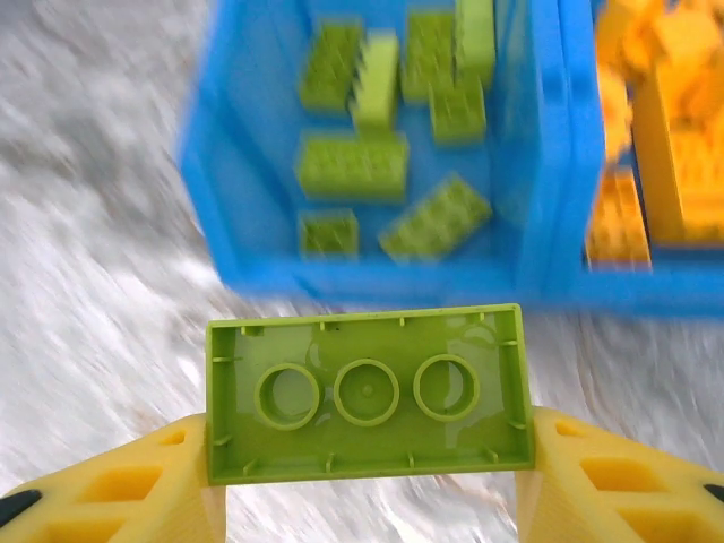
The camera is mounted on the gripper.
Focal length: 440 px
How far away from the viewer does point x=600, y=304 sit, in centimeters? 19.3
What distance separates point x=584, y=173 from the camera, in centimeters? 15.4
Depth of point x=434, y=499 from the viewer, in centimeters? 22.4
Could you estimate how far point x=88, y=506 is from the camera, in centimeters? 6.1
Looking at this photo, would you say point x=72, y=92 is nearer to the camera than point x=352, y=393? No.
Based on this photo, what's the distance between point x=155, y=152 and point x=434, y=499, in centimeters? 29.7
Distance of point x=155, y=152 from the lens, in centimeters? 32.5
